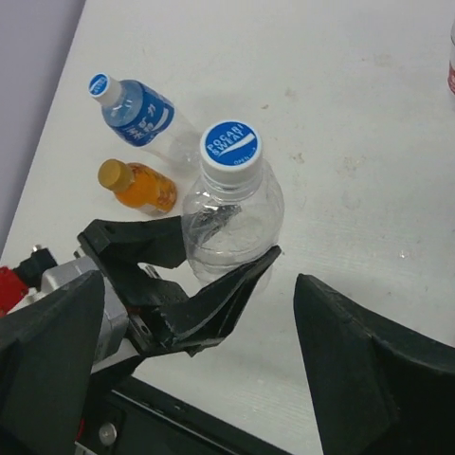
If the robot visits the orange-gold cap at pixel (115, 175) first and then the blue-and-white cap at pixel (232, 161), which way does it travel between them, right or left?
Right.
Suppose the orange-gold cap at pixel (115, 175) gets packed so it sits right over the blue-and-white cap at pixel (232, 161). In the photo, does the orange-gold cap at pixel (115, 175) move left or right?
Right.
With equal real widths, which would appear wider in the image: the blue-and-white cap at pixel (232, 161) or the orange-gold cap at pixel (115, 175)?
The blue-and-white cap.
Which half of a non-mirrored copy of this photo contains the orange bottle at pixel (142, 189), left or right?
Left.
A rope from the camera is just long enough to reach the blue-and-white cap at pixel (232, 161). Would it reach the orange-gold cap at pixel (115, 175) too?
No.
